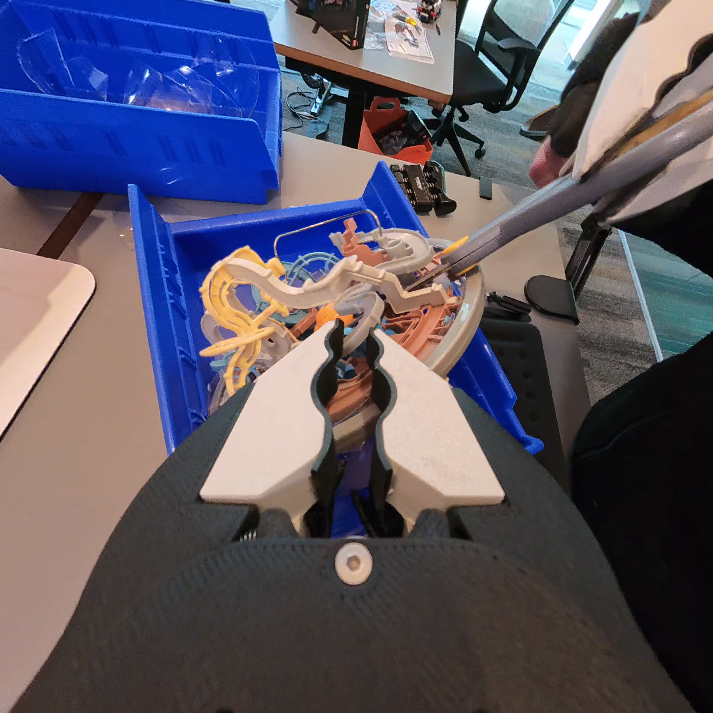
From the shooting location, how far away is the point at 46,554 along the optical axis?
0.21 metres

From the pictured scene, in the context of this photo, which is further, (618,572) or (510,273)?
(510,273)

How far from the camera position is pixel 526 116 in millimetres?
2473

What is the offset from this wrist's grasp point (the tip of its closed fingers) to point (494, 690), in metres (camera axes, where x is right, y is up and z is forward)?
(0.017, -0.057, -0.114)

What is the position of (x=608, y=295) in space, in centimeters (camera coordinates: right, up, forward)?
(152.3, 37.2, 181.1)

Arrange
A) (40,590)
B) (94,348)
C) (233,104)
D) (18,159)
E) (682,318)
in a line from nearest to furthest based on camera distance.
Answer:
(40,590), (94,348), (18,159), (233,104), (682,318)

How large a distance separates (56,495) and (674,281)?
9.628 feet

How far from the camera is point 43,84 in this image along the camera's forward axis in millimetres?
309

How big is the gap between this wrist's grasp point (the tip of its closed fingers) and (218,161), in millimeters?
285

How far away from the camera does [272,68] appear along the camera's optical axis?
396 millimetres

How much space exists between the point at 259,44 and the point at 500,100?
1833 millimetres

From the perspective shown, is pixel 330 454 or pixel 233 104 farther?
pixel 233 104

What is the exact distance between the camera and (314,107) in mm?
2013

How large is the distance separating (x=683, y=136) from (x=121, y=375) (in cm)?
36.7

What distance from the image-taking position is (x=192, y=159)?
1.009ft

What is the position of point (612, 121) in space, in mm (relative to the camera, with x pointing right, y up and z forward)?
(96, 88, 112)

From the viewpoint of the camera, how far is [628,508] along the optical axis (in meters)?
0.22

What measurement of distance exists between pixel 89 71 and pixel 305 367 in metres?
0.52

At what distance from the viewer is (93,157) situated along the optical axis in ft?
0.98

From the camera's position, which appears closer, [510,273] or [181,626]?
[181,626]

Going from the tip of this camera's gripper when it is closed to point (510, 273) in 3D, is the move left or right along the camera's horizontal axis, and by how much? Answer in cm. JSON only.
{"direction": "right", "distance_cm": 20.2}

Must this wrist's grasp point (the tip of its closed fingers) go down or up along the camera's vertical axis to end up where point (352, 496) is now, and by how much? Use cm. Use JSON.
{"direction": "down", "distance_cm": 12.2}

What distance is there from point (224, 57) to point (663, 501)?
2.078 feet

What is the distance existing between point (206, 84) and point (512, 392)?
1.619 feet

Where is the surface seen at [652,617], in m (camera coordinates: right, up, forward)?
(0.191, -0.169, 0.193)

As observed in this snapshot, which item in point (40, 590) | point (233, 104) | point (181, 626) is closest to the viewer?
point (181, 626)

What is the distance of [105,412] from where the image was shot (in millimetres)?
252
